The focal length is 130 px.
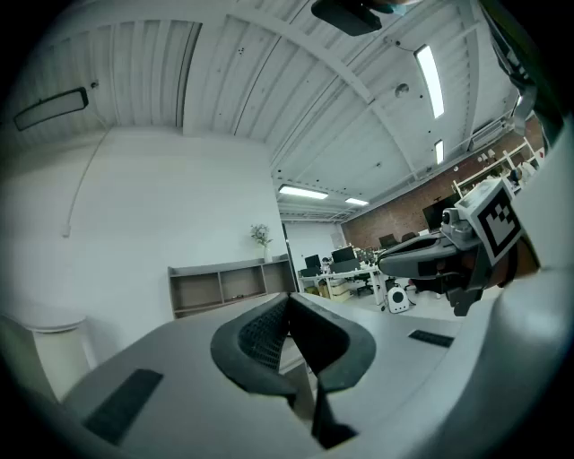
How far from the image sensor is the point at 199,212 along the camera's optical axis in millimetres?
999

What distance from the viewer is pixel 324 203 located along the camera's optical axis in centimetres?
435.2

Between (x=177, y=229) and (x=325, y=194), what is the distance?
8.815ft

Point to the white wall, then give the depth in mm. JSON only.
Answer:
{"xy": [179, 206], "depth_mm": 917}

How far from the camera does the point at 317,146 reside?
2.08 meters

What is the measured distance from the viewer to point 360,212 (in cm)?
527.5

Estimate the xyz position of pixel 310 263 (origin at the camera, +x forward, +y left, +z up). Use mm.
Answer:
(4310, -727, -1116)

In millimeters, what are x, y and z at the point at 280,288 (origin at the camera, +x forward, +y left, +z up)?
(1172, 74, -539)

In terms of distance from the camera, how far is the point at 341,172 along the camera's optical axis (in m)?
2.95

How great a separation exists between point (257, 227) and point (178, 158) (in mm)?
1041

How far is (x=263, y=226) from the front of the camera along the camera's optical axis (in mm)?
1115

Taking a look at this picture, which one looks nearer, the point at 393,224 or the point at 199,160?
the point at 199,160

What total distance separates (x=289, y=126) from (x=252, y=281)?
1.96 metres

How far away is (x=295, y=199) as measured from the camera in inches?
146.49

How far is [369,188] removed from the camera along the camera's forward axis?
399.6cm

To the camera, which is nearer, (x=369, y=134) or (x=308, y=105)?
(x=308, y=105)

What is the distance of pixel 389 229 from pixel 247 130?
5.59 m

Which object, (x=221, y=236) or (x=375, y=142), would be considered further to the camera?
(x=375, y=142)
